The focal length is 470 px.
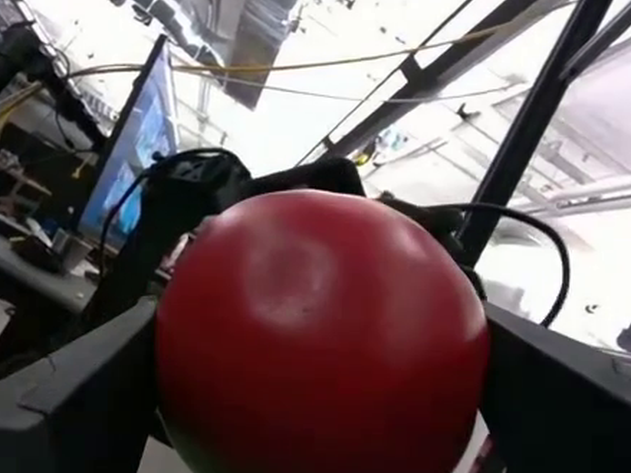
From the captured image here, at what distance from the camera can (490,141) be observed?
3.597 metres

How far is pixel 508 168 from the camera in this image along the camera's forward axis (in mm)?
645

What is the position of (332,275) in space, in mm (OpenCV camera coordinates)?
(3, 7, 80)

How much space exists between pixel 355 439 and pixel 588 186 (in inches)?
140.96

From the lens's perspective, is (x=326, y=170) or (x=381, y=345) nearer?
(x=381, y=345)

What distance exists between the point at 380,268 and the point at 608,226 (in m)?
4.044

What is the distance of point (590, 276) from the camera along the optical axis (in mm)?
4059

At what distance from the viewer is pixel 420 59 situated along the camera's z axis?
2.426 metres

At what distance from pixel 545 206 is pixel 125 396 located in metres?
3.725

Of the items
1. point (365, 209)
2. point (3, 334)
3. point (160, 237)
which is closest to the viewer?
point (365, 209)

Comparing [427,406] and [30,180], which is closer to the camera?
[427,406]

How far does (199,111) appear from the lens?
414.5 cm

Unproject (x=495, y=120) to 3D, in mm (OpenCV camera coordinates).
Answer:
(1239, -810, 3352)

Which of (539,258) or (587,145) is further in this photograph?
(539,258)

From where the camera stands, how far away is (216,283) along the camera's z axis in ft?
0.269

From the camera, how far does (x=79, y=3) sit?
3778 millimetres

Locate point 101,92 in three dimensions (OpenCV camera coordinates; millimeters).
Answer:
(-1893, -1272, 3945)

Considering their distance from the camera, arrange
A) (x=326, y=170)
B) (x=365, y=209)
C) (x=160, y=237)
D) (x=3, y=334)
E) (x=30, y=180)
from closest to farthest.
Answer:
1. (x=365, y=209)
2. (x=326, y=170)
3. (x=160, y=237)
4. (x=3, y=334)
5. (x=30, y=180)

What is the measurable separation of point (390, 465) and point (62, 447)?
51mm

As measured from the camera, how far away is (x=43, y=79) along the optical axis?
0.906 m

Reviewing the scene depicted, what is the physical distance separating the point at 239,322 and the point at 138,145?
983 millimetres

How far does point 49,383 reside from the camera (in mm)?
63

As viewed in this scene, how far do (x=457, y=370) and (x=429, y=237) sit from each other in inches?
1.01
